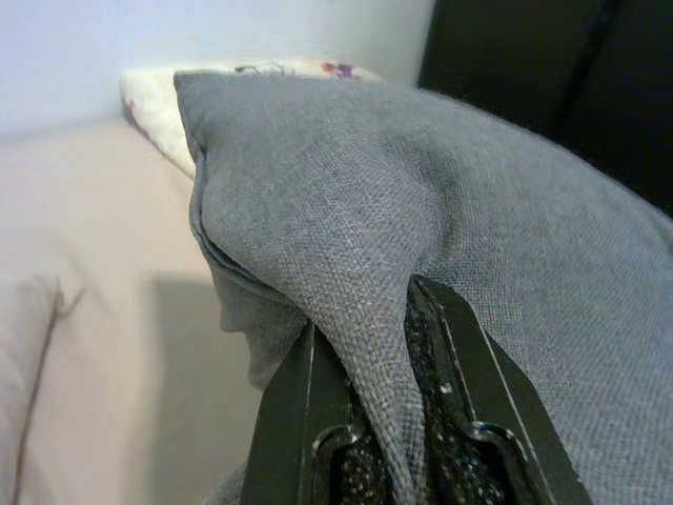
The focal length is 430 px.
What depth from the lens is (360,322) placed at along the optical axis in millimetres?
69

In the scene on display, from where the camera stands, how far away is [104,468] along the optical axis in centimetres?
38.0

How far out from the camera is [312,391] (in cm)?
6.4

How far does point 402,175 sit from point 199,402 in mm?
404

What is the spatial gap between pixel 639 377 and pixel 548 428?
0.137ft

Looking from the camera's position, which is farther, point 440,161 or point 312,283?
point 440,161

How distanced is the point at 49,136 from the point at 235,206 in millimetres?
885

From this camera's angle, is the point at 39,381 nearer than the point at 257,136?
No

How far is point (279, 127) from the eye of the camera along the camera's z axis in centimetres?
13.8

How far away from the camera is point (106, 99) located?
2.810ft

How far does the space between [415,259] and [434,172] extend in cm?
3.6

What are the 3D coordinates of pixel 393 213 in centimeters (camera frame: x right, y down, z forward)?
(1.2, -0.9, 9.6)

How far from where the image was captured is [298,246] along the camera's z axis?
0.09 m

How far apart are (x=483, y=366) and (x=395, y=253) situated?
1.10 inches

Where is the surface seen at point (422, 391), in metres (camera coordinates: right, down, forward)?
(0.012, 0.021, 0.065)

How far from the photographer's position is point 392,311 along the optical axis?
7.1cm

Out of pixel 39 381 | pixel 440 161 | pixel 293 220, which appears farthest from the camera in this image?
pixel 39 381

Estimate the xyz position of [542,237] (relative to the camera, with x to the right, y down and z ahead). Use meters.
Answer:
(0.052, -0.004, 0.110)

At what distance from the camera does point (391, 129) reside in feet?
0.42

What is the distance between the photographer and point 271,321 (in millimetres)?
120

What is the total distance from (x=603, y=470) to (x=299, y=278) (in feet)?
0.20

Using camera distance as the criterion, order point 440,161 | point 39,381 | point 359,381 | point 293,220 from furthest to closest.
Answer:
1. point 39,381
2. point 440,161
3. point 293,220
4. point 359,381

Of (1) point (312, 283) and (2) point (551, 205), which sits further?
(2) point (551, 205)
